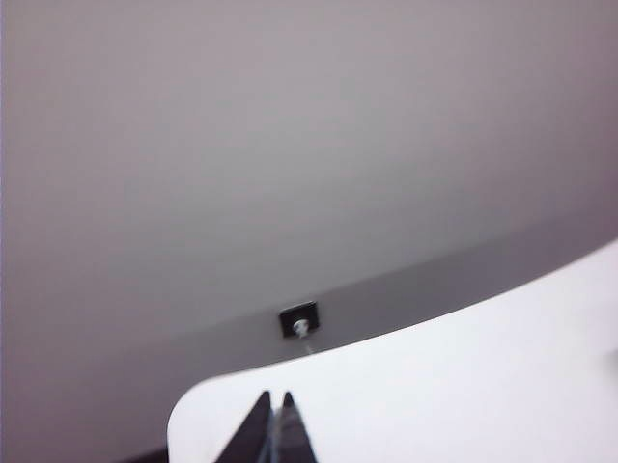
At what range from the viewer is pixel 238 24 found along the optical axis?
59.7cm

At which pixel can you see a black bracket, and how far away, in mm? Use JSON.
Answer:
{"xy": [300, 320], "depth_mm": 964}

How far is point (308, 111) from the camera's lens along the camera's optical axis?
698 mm

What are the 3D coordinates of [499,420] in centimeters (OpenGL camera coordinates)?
(18.3, -18.8, -44.1)

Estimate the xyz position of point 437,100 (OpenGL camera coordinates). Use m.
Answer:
(0.208, 0.228, -0.759)

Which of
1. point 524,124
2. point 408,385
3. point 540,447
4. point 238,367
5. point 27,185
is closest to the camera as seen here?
point 540,447

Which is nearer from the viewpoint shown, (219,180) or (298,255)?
(219,180)

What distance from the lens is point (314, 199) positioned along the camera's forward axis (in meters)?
0.798

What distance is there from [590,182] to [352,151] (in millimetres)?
605

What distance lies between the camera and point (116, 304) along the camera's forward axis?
795mm

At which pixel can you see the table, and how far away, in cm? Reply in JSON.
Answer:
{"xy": [463, 386], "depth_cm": 47.5}

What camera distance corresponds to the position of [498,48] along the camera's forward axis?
737 mm

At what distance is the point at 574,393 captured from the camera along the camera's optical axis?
17.88 inches

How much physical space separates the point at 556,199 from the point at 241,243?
715mm

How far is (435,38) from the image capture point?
69.2 cm

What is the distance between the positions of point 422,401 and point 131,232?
20.58 inches

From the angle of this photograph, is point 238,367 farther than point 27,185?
Yes

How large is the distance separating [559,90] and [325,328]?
2.224ft

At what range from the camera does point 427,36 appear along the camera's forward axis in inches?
27.04
